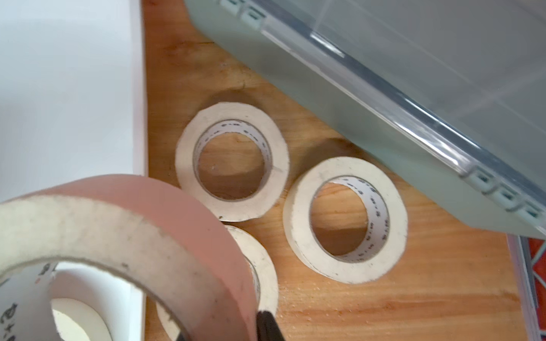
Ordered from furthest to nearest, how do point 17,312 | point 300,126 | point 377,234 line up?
point 300,126 → point 377,234 → point 17,312

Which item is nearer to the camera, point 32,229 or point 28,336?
point 32,229

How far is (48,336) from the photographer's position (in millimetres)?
96

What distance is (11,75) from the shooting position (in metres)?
0.256

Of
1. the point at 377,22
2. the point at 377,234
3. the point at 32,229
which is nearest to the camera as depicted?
the point at 32,229

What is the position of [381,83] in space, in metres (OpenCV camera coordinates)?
(0.077, -0.060, 0.209)

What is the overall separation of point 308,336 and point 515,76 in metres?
0.258

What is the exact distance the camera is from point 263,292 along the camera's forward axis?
24.2 cm

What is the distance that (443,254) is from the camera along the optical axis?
0.325m

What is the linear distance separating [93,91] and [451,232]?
44.1cm

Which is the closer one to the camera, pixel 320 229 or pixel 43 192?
pixel 43 192

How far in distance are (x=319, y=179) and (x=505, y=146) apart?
13.1 centimetres

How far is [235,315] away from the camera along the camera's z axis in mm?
65

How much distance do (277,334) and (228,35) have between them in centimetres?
26.1

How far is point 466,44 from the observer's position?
0.166 metres

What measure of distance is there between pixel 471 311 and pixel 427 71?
0.884 feet

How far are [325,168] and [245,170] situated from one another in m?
0.086

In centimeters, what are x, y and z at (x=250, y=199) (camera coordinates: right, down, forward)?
(-2.4, 2.7, 25.6)

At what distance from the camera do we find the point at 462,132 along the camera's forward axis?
0.688ft

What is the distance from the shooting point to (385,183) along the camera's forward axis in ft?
0.941

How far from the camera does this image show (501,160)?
21.4 centimetres

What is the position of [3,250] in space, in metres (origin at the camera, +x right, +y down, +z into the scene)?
(-0.072, 0.020, 0.057)

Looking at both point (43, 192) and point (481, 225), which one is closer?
point (43, 192)
